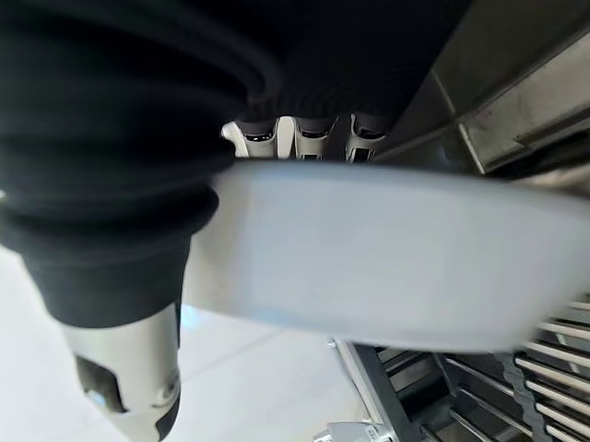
The depth of the surface at column 425, row 308 is nine centimetres.
In camera coordinates, the surface at column 407, row 324 has a depth of nine centimetres.
From the viewpoint of this photo, the surface at column 186, row 261 is seven centimetres away.
The distance from the camera to the surface at column 289, row 104 is nine centimetres.
